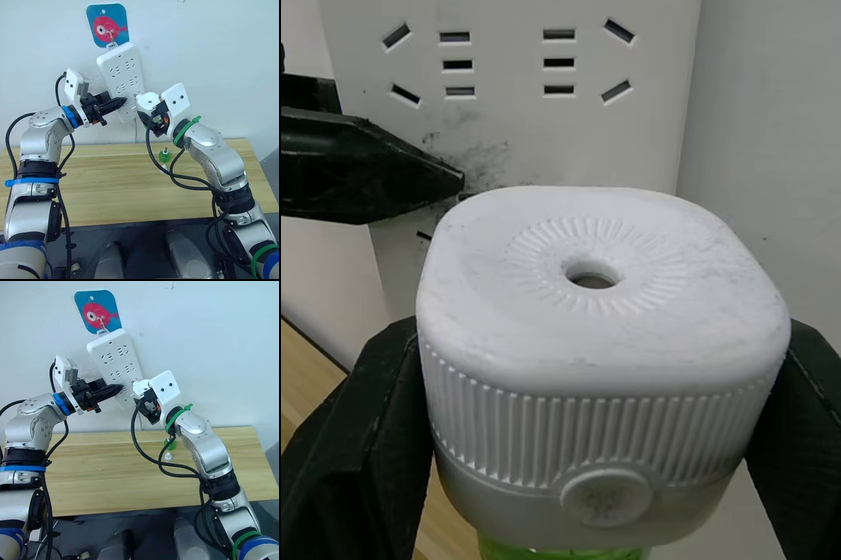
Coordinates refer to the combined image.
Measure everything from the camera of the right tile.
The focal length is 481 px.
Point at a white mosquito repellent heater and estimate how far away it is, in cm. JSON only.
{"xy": [601, 308], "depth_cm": 6.8}
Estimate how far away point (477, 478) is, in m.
0.071
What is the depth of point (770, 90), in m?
0.138
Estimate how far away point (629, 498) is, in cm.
7.0
